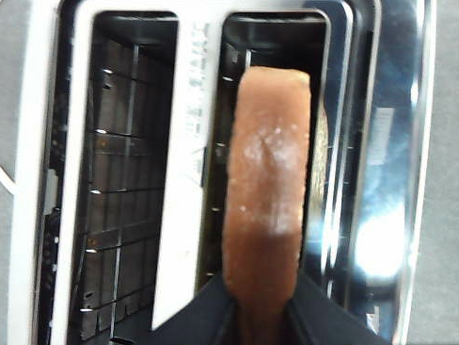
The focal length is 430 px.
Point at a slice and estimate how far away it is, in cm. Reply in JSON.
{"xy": [267, 178], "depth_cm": 8.7}
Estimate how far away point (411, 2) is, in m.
0.132
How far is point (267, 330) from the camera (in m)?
0.096
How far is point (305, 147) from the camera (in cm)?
9.1
